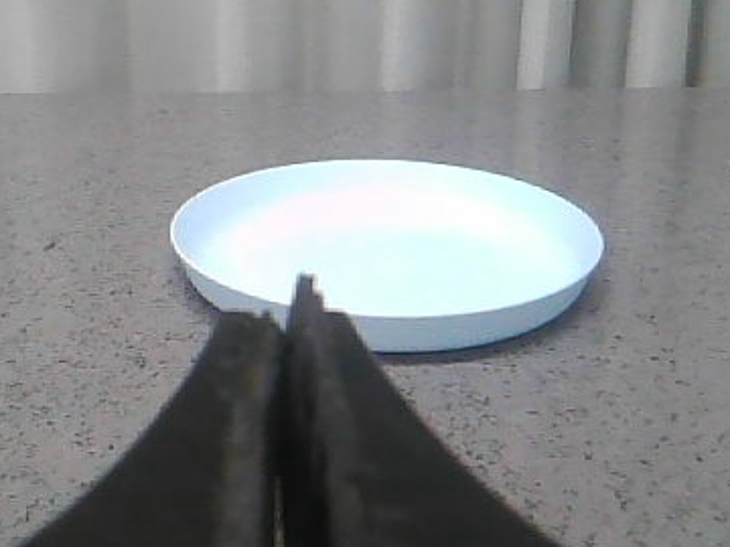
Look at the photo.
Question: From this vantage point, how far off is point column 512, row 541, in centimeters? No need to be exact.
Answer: 8

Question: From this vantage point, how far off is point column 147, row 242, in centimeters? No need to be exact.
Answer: 47

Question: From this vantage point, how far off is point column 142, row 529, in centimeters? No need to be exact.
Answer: 7

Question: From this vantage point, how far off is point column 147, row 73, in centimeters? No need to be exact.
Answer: 76

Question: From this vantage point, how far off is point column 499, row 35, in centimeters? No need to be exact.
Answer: 79

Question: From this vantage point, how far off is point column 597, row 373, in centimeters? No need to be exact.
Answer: 37

